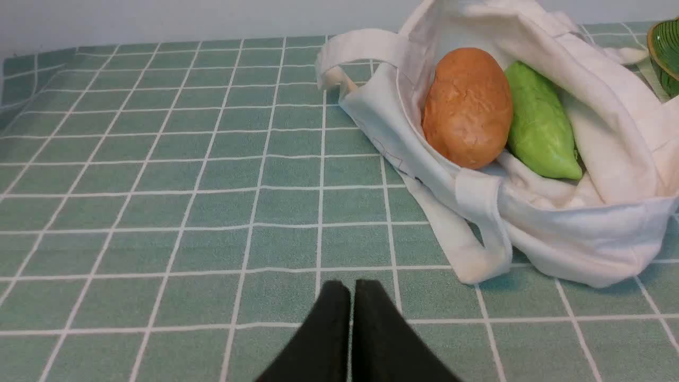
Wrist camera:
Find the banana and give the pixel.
not in this picture
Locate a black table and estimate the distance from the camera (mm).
not in frame
